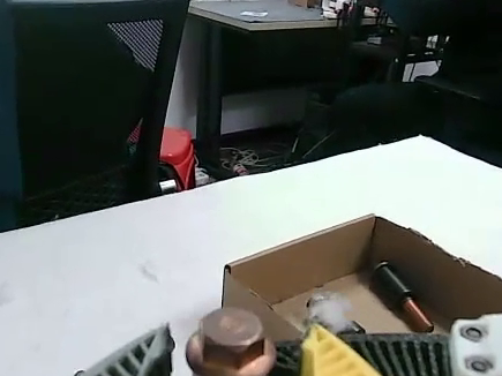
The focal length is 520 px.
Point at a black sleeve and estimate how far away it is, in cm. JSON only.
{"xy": [419, 14], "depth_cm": 184.5}
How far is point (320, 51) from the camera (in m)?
2.74
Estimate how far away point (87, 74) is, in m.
0.67
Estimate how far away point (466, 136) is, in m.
1.84
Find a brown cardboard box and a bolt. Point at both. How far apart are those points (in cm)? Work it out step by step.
Brown cardboard box: at (270, 283), depth ~ 38.7 cm
Bolt: at (232, 332), depth ~ 12.5 cm
Offset in the image plane ~ 4.5 cm
Depth offset = 38.7 - 12.5 = 26.2 cm
Distance = sqrt(offset in the image plane**2 + depth offset**2) = sqrt(4.5**2 + 26.2**2) = 26.6 cm
